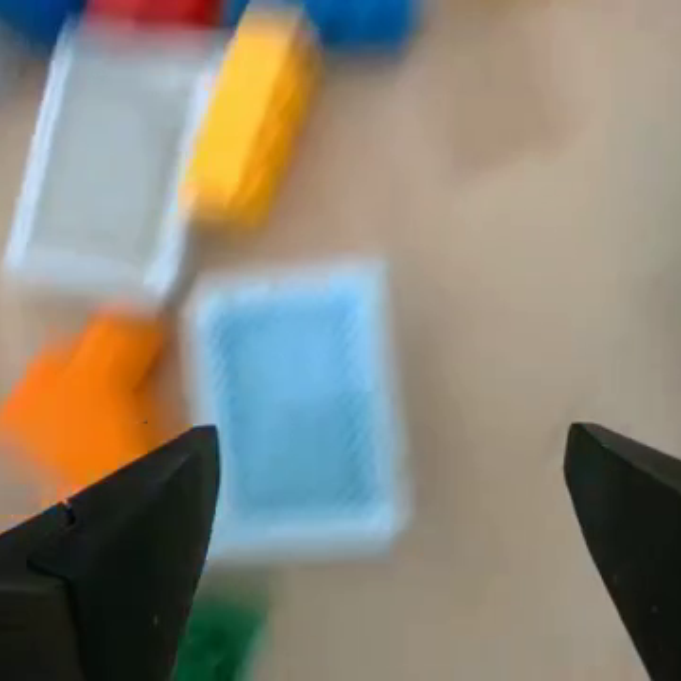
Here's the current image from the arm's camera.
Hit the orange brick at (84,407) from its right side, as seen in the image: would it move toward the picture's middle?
No
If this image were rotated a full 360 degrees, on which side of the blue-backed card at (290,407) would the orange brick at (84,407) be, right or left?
Left
